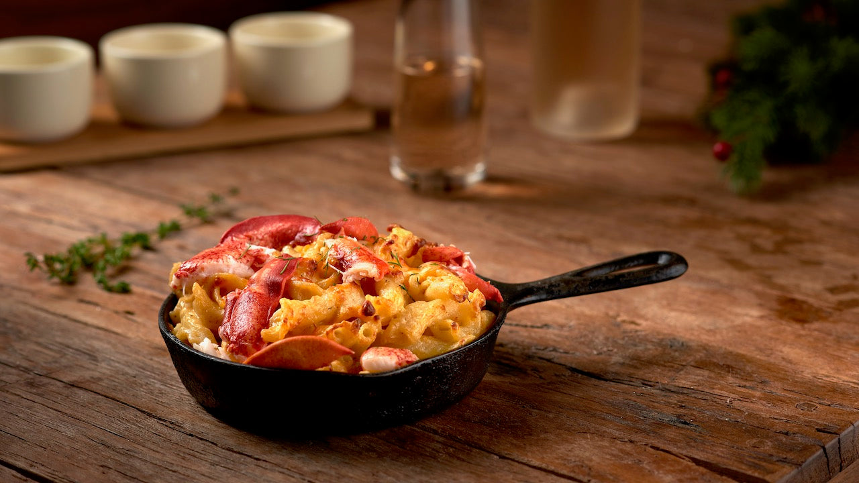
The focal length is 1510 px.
**Check whether the width of the pale beverage @ column 439, row 123 is under 6 in. Answer yes or no.**
yes

**To pick up the small white bowl @ column 166, row 73, how wide is it across, in inches?**
3.3

**how big is the lobster tail meat @ column 245, row 247 lengthwise
[inches]**
3.0

**Figure out the length of the lobster mac and cheese. [inches]**
5.9

**If I drew a straight line from the lobster mac and cheese @ column 327, row 297 to the lobster tail meat @ column 245, row 247, how long would it be, in inches?**
2.6

**dist the thyme sprig @ column 117, row 248 to the small white bowl @ column 166, row 73, in inches?**
7.2

**Tell me how wide the thyme sprig is. [inches]**
1.4

